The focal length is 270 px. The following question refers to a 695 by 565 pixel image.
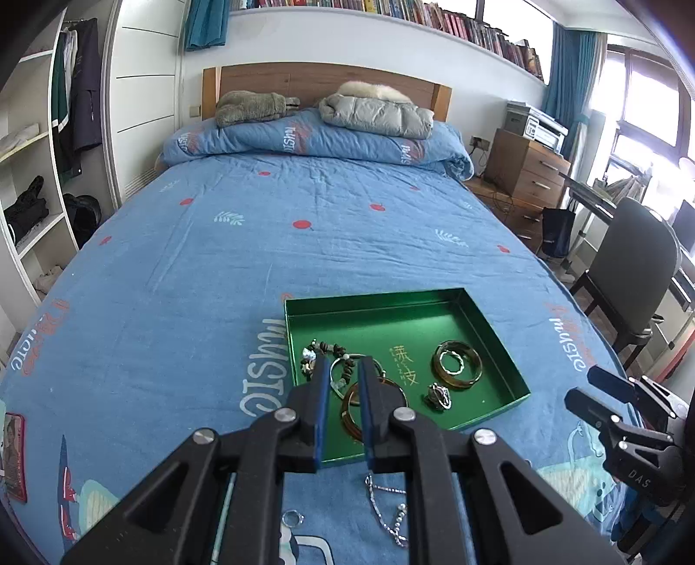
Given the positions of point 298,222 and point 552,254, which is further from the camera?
point 552,254

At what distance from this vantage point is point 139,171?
102.0 cm

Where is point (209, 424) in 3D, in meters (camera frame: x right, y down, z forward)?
(-0.150, 0.147, 0.244)

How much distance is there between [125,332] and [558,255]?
82.82 inches

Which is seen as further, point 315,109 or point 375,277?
point 315,109

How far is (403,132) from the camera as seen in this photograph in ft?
3.498

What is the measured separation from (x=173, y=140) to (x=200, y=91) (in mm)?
647

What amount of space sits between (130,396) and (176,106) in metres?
1.852

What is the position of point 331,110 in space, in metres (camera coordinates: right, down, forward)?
(-0.056, -0.833, 1.015)

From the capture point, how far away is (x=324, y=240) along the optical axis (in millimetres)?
550

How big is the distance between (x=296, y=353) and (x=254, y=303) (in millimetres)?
112

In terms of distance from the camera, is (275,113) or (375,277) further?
(275,113)

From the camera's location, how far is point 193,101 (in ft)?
3.983

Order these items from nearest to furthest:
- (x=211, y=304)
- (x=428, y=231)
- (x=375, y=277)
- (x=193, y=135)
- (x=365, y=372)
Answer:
(x=365, y=372) < (x=211, y=304) < (x=375, y=277) < (x=428, y=231) < (x=193, y=135)

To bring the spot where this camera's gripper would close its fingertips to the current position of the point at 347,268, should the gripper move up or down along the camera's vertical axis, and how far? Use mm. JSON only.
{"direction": "up", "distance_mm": 79}

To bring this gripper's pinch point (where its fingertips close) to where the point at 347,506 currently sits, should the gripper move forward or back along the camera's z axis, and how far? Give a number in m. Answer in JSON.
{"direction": "forward", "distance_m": 0.073}

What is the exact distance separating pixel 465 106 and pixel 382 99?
77.4 cm

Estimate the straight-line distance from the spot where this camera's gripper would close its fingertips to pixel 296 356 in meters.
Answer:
0.212

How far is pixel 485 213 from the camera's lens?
0.920 metres

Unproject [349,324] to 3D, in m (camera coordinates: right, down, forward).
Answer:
(0.008, 0.046, 0.378)

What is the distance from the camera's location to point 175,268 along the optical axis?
16.90 inches

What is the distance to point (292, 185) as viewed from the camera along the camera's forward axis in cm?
78.7

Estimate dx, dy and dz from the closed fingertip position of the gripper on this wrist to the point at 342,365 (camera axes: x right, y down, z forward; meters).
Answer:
(-0.001, 0.056, 0.193)

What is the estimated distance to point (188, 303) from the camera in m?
0.371

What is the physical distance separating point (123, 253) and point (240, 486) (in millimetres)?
638

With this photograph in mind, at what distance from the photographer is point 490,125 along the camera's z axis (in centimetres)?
143.8

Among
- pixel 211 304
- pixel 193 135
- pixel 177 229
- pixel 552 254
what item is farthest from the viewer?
pixel 552 254
